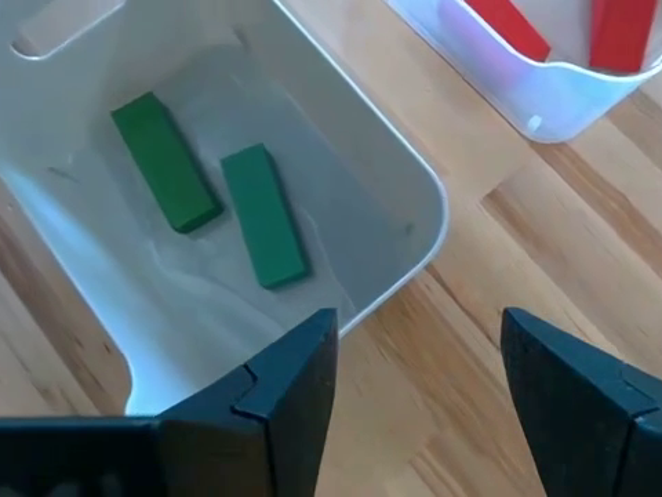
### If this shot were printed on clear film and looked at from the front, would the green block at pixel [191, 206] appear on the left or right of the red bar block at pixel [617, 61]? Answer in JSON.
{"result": "left"}

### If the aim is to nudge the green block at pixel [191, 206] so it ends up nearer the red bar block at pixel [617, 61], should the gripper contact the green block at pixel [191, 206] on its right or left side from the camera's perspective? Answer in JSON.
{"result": "left"}

